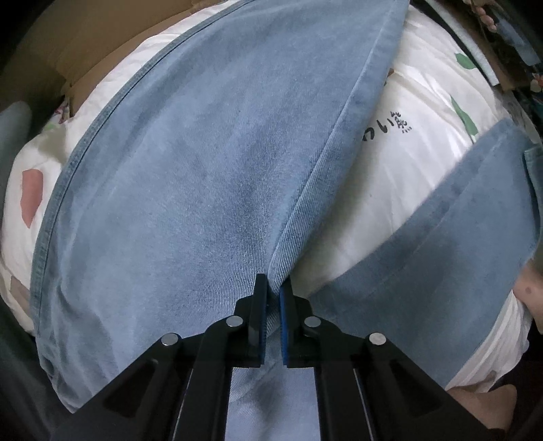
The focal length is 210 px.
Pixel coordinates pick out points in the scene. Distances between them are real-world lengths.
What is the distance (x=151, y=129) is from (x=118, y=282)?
154 millimetres

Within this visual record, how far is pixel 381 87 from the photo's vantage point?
14.5 centimetres

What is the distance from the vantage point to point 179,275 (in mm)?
146

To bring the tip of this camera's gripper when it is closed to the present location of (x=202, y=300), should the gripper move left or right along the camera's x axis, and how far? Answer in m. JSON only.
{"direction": "left", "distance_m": 0.050}

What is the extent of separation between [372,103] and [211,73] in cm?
16.5

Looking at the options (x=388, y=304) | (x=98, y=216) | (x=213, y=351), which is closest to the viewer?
(x=213, y=351)

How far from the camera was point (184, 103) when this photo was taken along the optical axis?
0.169 metres

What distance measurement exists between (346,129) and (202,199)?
0.122 metres

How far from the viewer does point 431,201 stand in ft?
0.422

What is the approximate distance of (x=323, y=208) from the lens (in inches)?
5.07

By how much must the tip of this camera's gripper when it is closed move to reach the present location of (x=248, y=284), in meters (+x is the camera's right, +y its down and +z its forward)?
(-0.015, 0.003, 0.006)

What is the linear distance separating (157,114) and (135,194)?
89 mm

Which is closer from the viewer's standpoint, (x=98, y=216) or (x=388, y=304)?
(x=388, y=304)

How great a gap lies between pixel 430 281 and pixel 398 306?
0.031m

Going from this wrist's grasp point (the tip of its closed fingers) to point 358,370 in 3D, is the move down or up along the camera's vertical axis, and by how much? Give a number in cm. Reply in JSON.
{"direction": "down", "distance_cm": 2.1}

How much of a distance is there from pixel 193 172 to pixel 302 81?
0.125m

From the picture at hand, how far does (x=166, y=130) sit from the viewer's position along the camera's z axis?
16.6 cm

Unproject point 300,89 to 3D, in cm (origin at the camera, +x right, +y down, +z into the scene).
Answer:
(2.5, -12.0, 15.0)

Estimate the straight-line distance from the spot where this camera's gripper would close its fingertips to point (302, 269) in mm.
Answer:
26

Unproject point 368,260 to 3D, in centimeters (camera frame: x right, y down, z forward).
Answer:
(6.8, 2.3, 13.5)

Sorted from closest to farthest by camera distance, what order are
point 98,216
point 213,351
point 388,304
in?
point 213,351, point 388,304, point 98,216

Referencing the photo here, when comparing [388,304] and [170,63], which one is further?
[170,63]

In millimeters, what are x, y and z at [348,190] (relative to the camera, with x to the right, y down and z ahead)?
(56, -28, 144)

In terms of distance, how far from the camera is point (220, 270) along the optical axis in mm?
141

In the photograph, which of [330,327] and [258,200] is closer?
[330,327]

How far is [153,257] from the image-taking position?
15.2 cm

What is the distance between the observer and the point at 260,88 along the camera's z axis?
6.22 inches
